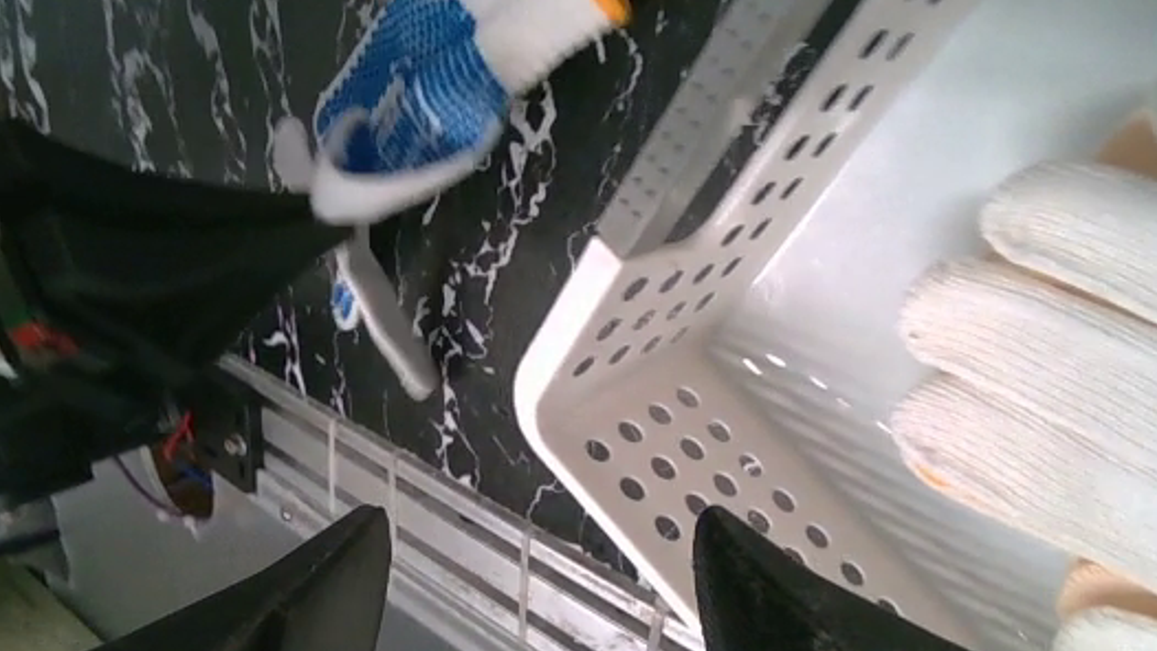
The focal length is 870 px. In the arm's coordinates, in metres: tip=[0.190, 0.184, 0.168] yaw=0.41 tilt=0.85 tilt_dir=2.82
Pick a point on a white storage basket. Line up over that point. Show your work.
White storage basket: pixel (726, 366)
Going straight down, the gripper lands at: (872, 346)
Error right in the picture ≈ -0.047 m
Error up in the picture ≈ -0.016 m
Picture right, in the arm's axes = (cos(yaw), sin(yaw)) = (cos(0.41), sin(0.41)) = (0.917, 0.399)
Picture up, in the arm's axes = (-sin(yaw), cos(yaw)) = (-0.399, 0.917)
Move = error right * picture right + error up * picture up = -0.047 * (0.917, 0.399) + (-0.016) * (-0.399, 0.917) = (-0.037, -0.033) m
Goal = tip + move = (0.190, 0.184) + (-0.037, -0.033) = (0.153, 0.151) m
Distance to move = sqrt((-0.037)^2 + (-0.033)^2) = 0.050 m
Lined up before moving (within 0.02 m)? 0.050 >= 0.02, so no
